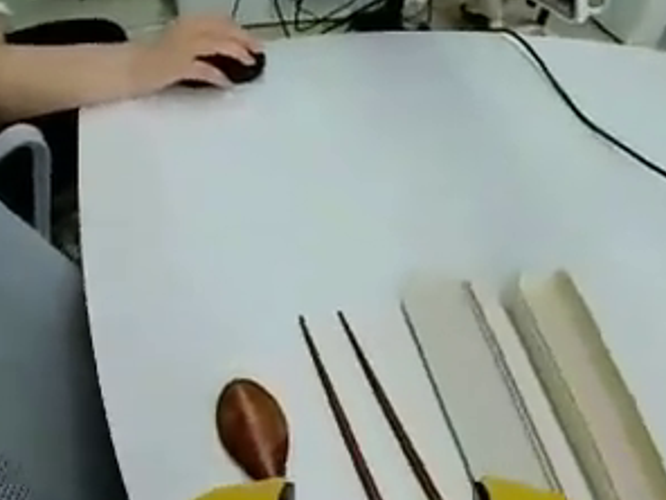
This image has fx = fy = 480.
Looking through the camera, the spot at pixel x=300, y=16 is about 212.3 cm away.
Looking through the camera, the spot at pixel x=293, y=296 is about 32.1 cm away.
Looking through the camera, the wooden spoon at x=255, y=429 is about 25.1 cm away.
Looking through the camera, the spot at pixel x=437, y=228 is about 37.6 cm away.
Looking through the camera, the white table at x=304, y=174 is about 39.5 cm away.
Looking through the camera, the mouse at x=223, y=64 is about 44.6 cm away.
